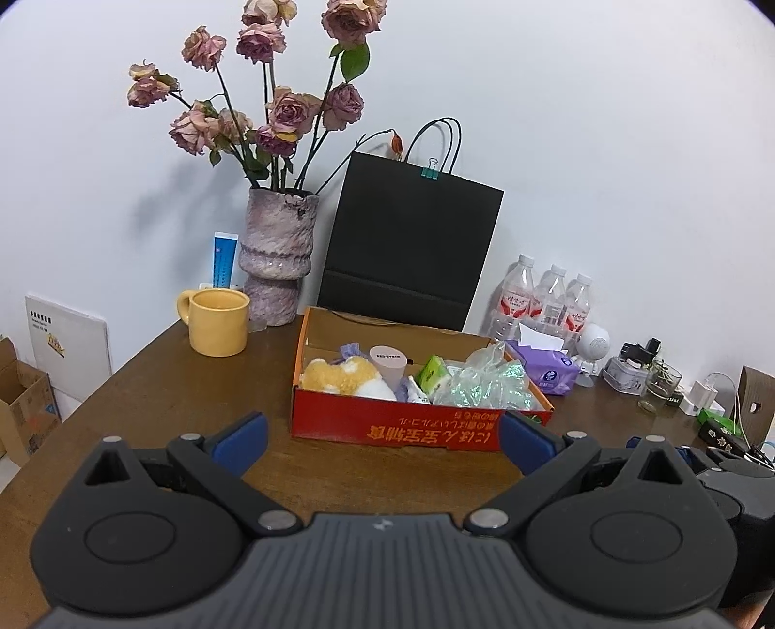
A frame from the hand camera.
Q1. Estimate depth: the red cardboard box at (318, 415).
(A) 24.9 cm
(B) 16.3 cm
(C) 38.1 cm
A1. (C) 38.1 cm

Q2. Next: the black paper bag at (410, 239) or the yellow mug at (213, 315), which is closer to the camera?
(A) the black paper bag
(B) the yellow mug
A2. (B) the yellow mug

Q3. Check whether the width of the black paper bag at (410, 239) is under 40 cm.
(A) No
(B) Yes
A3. (B) Yes

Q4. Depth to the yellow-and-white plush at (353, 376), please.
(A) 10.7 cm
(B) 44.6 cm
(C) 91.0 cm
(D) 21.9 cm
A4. (B) 44.6 cm

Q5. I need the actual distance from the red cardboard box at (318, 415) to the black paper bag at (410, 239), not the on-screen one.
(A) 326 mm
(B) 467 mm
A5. (A) 326 mm

